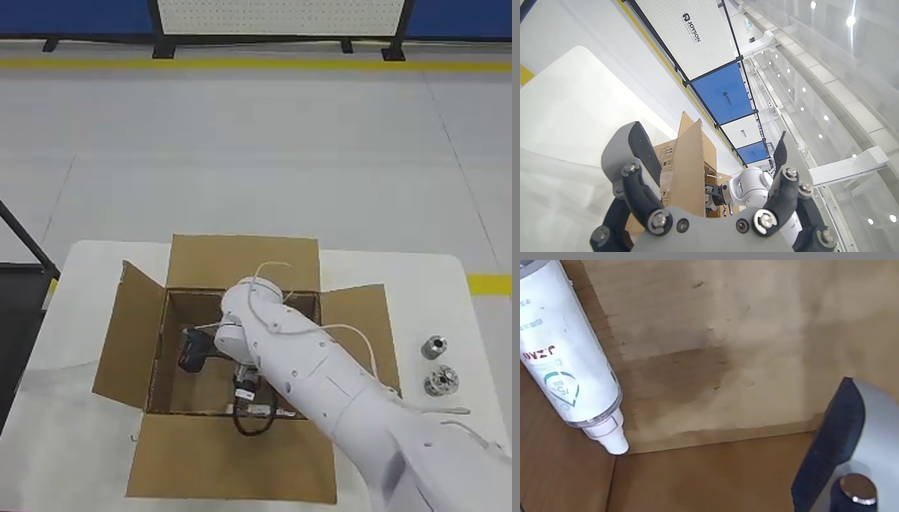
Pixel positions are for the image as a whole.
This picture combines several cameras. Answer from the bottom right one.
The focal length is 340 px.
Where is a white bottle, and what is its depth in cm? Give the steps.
Location: (548, 342)
Opposite edges: (527, 369), (595, 334)
Size in the image = √((595 - 527)² + (369 - 334)²) = 76 px
Physical size ≈ 3.8 cm
Distance = focal length × physical size / size in the image = 340 × 3.8 / 76 = 17.0 cm
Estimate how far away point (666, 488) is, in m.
0.250
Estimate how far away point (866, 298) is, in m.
0.178
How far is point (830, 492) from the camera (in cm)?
7.8
